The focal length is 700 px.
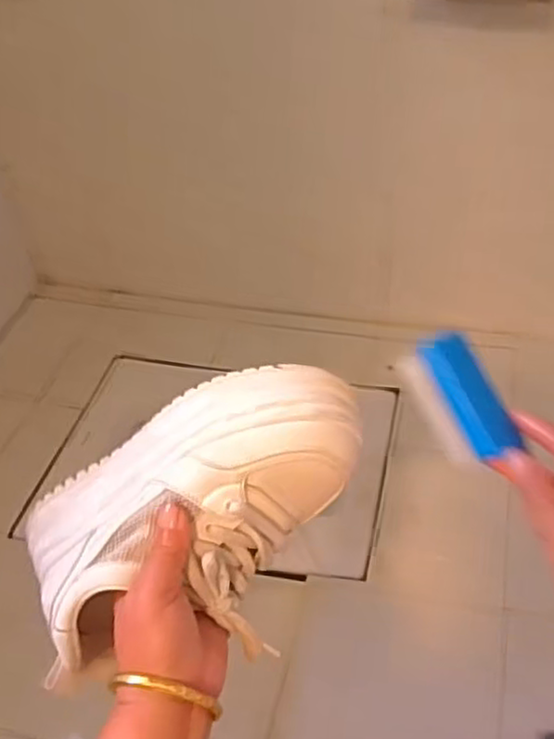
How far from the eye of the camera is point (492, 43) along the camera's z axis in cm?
154.9

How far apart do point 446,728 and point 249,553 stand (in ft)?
1.95

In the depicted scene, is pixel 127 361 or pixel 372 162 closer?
pixel 127 361

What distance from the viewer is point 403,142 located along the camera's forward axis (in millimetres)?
1663

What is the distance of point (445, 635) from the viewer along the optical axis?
92.3 cm

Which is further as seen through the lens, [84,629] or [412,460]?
[412,460]

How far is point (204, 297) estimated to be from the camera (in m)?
1.73

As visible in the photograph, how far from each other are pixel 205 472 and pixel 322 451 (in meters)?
0.07

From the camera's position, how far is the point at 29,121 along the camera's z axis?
1.43 m

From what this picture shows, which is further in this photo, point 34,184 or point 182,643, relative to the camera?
point 34,184

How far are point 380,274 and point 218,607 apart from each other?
141.0cm

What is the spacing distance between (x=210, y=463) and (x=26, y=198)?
1.21 meters

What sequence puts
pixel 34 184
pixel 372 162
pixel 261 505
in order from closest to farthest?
pixel 261 505 < pixel 34 184 < pixel 372 162

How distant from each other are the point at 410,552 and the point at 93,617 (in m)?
0.71

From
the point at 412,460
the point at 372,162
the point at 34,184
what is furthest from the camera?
the point at 372,162

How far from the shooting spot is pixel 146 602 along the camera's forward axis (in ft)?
1.24

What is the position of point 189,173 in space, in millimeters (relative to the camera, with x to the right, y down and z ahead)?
(-182, -417, 1630)

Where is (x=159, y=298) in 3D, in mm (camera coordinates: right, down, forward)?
(-263, -154, 1683)

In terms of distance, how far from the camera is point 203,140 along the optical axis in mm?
1613

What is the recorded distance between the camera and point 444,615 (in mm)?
949

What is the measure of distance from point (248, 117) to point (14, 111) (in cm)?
46.6

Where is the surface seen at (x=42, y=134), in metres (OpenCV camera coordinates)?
(-0.435, -0.433, 1.457)

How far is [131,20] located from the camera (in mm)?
1464
